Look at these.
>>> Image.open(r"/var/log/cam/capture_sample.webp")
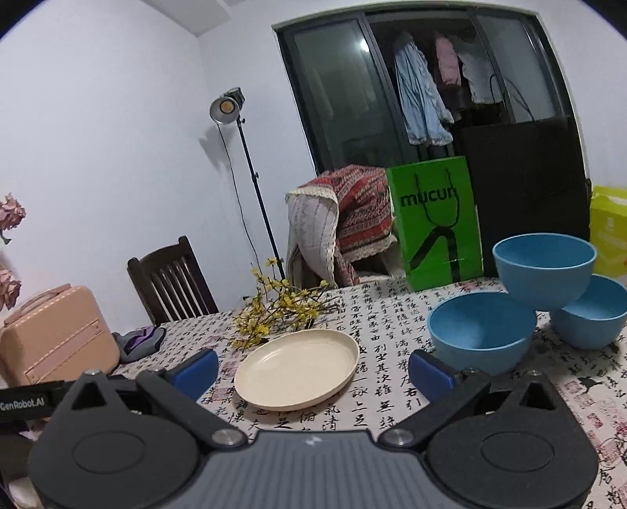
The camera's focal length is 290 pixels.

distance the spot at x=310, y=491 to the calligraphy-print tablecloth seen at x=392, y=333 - 18.9 in.
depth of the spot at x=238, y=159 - 71.6 in.
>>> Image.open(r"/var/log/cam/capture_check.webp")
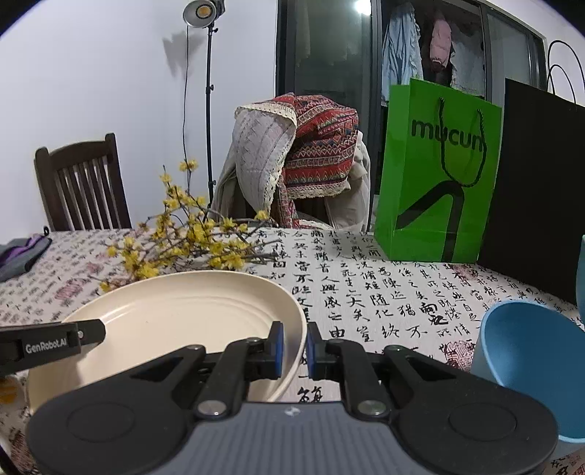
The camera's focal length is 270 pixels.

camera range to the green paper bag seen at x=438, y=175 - 13.3 in.
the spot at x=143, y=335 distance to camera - 7.5 in.
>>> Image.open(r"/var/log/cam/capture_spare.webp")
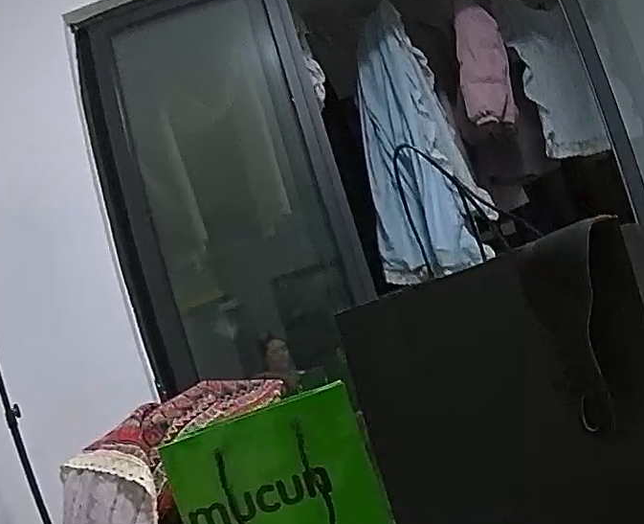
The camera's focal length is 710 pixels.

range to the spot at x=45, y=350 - 78.1 in.
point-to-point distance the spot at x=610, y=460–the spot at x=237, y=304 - 70.5 in.
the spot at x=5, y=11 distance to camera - 86.6 in.
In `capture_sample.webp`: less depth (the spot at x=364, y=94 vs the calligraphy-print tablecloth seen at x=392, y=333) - The calligraphy-print tablecloth seen at x=392, y=333.
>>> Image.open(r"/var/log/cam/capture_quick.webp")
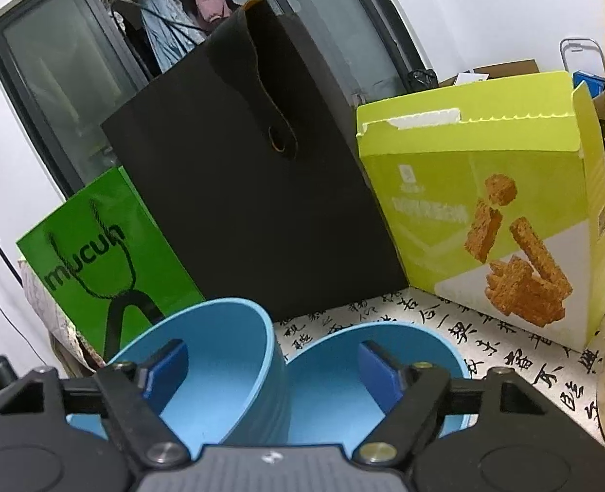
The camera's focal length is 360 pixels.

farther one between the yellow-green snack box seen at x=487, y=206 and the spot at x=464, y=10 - The spot at x=464, y=10.
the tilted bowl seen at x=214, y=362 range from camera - 9.5 in.
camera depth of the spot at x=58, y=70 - 58.6 in.
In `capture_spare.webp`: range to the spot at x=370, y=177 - 112.0 in.
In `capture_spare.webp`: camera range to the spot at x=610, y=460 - 18.5 in.
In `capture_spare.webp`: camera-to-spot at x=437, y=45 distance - 111.9 in.
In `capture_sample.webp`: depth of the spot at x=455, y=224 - 22.1 in.
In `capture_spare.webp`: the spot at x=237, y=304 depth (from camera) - 86.6 in.
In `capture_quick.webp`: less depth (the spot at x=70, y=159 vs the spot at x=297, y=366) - The spot at x=297, y=366.
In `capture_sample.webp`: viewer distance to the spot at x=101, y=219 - 32.4 in.
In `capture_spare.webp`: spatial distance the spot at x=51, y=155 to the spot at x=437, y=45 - 61.8 in.
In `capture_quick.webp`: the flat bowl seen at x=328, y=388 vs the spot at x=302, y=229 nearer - The flat bowl seen at x=328, y=388.
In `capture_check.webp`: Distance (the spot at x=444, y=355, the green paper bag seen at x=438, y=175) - 9.9 in.
